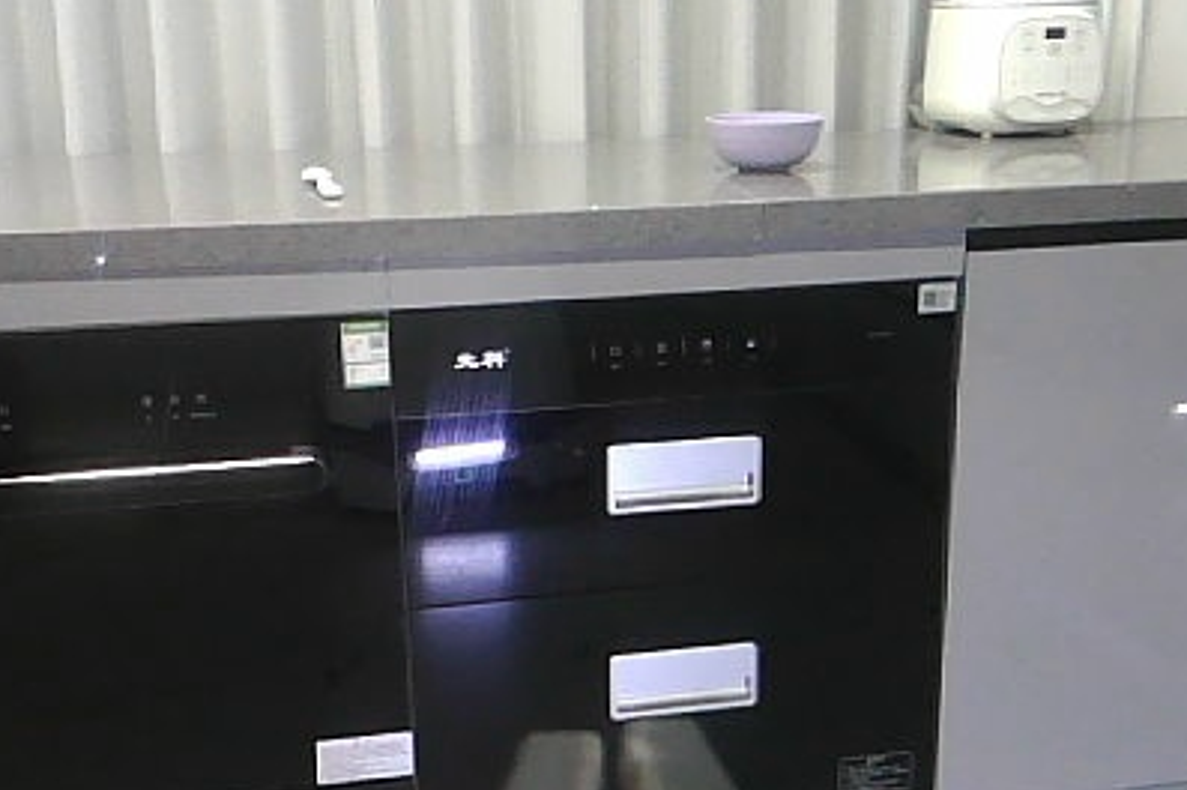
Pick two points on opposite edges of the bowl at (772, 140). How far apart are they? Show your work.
Actual size ≈ 11.3 cm
Endpoints: (713, 140), (817, 140)
Size in pixels = 817 - 713 = 104 px
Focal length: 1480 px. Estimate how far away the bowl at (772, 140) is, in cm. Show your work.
Depth = focal length · actual size / size in pixels = 1480 · 11.3 / 104 = 160.8 cm
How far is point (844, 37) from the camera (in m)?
2.053
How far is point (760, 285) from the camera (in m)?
1.463
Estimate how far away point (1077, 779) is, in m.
1.729
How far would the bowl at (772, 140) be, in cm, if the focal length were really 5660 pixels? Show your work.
Depth = focal length · actual size / size in pixels = 5660 · 11.3 / 104 = 615.0 cm
